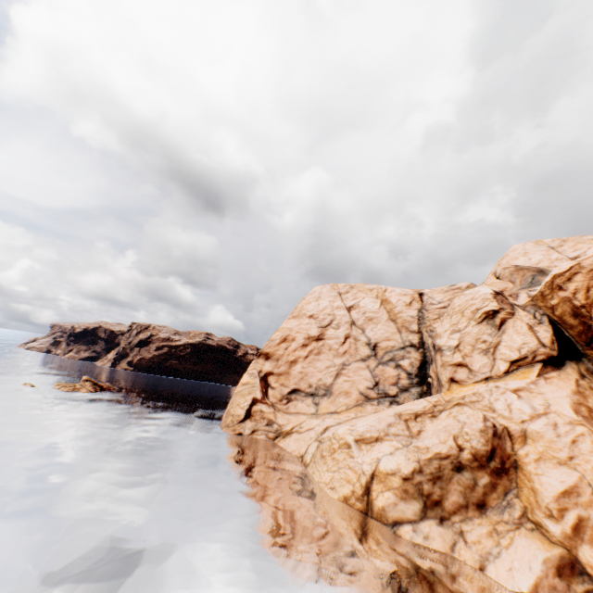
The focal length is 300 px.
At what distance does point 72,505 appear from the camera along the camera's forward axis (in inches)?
661

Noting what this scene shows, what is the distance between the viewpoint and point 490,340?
33125mm

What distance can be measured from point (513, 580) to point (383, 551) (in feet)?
22.0

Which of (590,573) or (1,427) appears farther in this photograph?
(1,427)

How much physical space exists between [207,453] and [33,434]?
1542cm

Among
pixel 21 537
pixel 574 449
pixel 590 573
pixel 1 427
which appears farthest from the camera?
pixel 1 427

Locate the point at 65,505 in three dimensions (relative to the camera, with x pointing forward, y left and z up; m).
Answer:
(16.67, 13.00, -11.75)

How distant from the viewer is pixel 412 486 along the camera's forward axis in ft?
68.8

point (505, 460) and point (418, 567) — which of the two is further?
point (505, 460)

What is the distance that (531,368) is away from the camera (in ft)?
92.9

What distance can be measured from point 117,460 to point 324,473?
17.1 meters

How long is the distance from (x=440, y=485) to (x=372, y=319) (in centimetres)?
3379

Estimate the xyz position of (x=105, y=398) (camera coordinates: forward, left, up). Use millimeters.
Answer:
(46312, 29886, -15992)

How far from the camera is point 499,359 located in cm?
3119

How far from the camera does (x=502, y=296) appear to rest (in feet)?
120

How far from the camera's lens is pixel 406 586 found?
47.4 ft

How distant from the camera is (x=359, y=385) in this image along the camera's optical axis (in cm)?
4538

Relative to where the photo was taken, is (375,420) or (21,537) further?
(375,420)

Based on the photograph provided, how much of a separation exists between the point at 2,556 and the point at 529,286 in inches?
2409

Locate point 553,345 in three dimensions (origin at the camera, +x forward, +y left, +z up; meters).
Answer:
(29.48, -25.57, -4.84)

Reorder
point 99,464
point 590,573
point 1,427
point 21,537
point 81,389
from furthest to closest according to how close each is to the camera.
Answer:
point 81,389 → point 1,427 → point 99,464 → point 590,573 → point 21,537

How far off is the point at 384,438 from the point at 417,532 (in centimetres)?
672

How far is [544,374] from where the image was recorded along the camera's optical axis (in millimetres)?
27859
